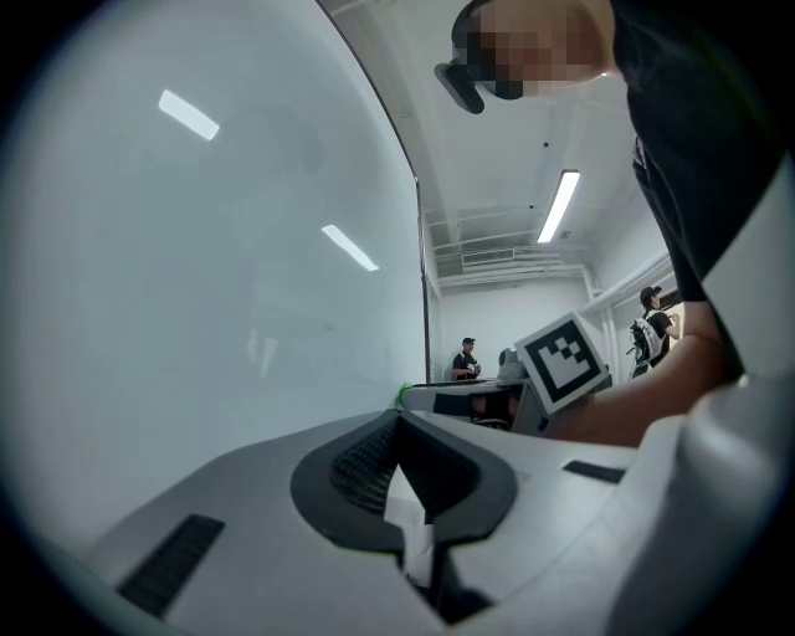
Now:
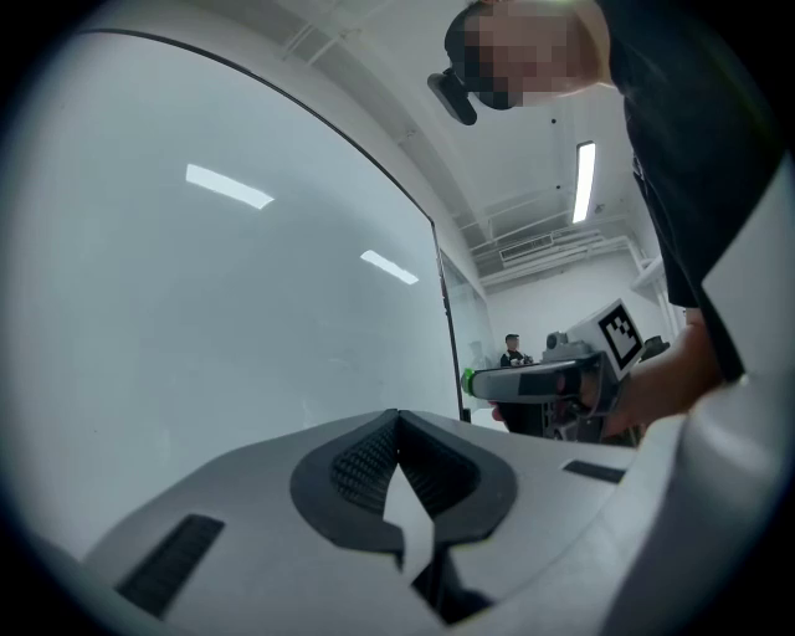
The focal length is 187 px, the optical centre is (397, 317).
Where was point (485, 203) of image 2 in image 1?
[458, 205]
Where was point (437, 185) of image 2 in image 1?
[417, 176]
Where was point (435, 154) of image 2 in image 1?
[423, 144]
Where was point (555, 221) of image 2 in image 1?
[520, 238]
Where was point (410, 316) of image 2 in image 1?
[386, 257]
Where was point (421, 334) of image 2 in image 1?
[396, 289]
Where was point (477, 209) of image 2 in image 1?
[450, 210]
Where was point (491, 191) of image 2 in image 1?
[467, 196]
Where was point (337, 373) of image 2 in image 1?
[231, 279]
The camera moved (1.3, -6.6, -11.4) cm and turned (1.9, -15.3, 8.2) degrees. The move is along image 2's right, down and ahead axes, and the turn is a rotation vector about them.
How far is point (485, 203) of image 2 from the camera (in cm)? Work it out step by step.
In image 1: (458, 205)
Lens distortion: too large to triangulate
Depth by eye ≈ 237.0 cm
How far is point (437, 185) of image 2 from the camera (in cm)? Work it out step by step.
In image 1: (417, 176)
Lens distortion: too large to triangulate
Depth by eye ≈ 222.0 cm
